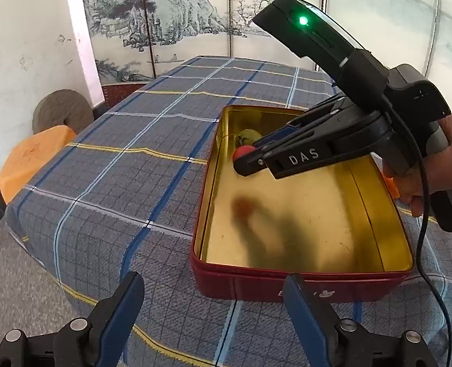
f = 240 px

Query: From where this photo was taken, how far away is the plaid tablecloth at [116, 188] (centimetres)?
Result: 26.7 centimeters
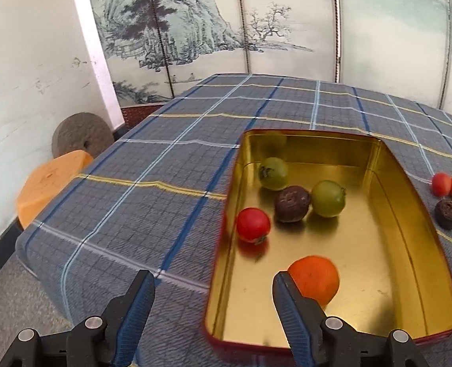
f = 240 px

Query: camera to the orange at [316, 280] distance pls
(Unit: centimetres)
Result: 14.4 centimeters
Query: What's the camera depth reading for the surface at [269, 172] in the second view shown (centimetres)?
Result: 24.7 centimeters
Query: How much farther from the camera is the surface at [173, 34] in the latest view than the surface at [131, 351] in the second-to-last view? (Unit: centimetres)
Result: 98.2 centimeters
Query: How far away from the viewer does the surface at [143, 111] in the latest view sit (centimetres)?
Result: 158.5 centimeters
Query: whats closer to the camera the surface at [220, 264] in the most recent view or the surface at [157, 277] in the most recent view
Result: The surface at [220, 264] in the most recent view
